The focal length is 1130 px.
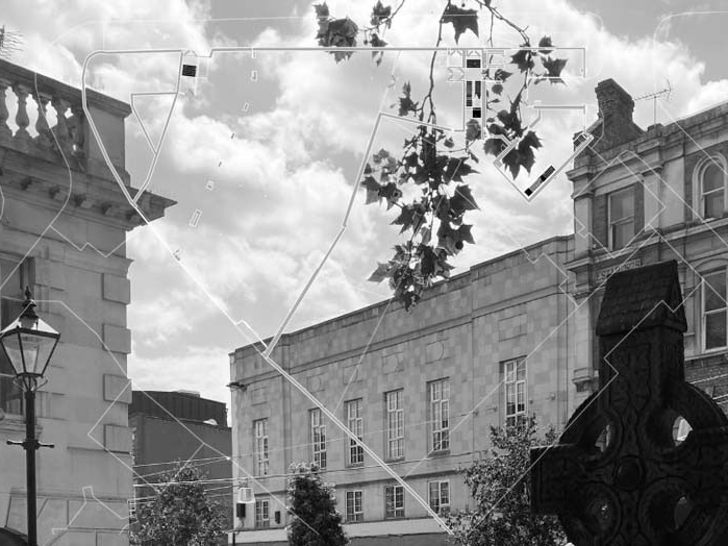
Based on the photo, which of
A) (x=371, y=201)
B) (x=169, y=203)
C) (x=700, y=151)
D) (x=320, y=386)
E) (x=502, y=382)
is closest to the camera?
(x=371, y=201)

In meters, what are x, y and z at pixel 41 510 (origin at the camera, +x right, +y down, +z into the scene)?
(-3.18, 2.33, 11.23)

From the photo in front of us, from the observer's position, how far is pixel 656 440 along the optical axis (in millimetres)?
3775

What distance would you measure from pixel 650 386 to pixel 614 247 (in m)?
23.8

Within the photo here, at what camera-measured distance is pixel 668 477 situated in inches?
145

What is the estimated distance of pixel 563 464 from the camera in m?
4.05

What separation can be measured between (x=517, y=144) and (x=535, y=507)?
1.76m

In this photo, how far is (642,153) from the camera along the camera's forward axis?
87.7 feet

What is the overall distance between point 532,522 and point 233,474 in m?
25.1

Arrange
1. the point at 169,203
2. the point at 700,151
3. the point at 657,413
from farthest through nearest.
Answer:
1. the point at 700,151
2. the point at 169,203
3. the point at 657,413

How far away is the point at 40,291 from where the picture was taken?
37.5ft

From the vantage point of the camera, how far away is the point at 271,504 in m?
43.0

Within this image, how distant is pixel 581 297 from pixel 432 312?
7873mm

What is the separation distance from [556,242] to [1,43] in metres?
21.0

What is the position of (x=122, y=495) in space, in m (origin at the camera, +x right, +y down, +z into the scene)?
(-2.58, 2.38, 12.17)

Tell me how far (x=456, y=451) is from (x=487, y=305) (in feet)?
15.3

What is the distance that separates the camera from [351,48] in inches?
191

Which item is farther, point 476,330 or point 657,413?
point 476,330

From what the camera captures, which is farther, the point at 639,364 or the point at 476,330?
the point at 476,330

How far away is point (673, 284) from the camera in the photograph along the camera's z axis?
384 cm

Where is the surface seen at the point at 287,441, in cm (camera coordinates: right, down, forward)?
(-278, 615, 4135)

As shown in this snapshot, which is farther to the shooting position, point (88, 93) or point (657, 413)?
point (88, 93)

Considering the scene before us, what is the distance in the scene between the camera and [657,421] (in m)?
3.79
